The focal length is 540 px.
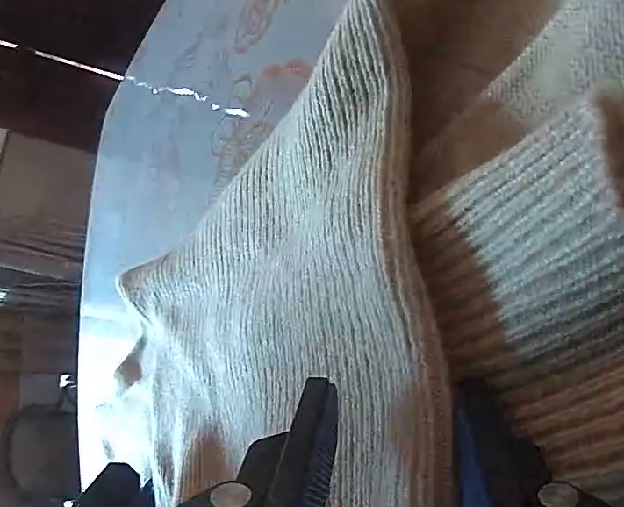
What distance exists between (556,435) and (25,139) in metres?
2.861

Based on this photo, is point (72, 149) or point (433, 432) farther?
point (72, 149)

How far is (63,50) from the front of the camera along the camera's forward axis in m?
2.697

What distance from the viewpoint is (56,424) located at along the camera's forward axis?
210.3 cm

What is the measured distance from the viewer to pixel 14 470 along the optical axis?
6.274 ft

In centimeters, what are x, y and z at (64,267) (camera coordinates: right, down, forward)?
(-116.1, 6.3, 233.8)

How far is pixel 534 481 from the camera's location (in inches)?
2.98

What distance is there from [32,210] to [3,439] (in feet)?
3.481

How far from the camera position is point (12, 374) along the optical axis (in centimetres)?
212.5

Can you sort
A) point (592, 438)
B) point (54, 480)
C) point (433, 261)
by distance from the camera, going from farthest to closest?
point (54, 480), point (433, 261), point (592, 438)

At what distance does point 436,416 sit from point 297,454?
0.029m

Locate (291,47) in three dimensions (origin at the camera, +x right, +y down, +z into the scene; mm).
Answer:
(-11, -94, 236)

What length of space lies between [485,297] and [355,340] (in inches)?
1.32

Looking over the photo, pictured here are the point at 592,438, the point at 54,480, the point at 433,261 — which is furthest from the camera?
the point at 54,480

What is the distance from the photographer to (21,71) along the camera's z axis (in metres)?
2.514

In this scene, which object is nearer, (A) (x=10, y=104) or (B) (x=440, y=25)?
(B) (x=440, y=25)

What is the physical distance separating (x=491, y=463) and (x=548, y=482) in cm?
1.0

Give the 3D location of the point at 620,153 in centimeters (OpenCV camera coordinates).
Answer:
(5.5, -1.9, 8.5)

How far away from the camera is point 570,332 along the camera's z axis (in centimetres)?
9.1

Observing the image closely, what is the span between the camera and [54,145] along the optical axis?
2.538 metres

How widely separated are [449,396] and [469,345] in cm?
1.1

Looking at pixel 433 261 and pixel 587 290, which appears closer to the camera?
pixel 587 290

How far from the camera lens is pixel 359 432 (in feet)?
0.387
